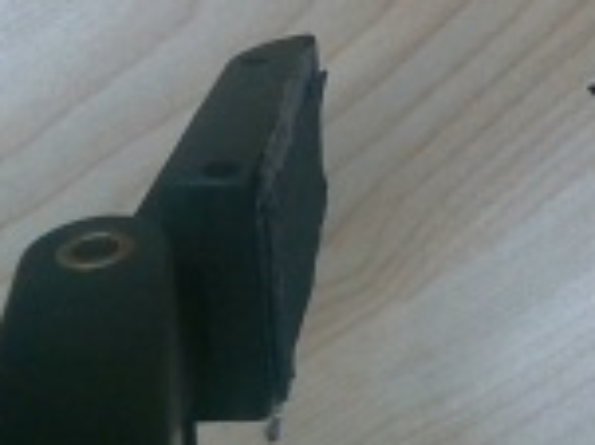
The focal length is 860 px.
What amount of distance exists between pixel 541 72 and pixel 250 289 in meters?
0.112

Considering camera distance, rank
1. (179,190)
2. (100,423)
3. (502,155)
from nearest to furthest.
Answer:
(100,423) < (179,190) < (502,155)

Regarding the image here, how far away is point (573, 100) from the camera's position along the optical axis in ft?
0.574

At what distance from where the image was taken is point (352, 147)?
0.177 meters

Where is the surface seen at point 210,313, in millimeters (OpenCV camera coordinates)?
(-8, 9, 87)

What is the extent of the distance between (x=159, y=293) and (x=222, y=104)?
1.22 inches

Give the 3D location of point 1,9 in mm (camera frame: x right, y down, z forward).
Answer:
(-59, -43, 180)

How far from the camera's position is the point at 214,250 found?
0.085 m

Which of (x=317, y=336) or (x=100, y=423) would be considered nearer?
(x=100, y=423)

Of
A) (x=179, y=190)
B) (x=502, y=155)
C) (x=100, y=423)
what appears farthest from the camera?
(x=502, y=155)

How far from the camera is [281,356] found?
8.9cm

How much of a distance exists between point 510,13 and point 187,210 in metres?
0.116

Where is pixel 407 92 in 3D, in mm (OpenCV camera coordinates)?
(23, -27, 176)

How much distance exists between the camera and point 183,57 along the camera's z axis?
0.178 meters

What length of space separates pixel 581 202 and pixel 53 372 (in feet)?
0.437

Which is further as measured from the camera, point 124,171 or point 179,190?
point 124,171

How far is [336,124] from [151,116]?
0.122ft

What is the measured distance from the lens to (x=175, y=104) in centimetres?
17.8

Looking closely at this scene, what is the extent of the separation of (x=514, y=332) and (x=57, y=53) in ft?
0.358

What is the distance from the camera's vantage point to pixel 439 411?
6.91 inches

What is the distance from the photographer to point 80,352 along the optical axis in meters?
0.069

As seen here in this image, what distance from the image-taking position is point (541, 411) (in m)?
0.175
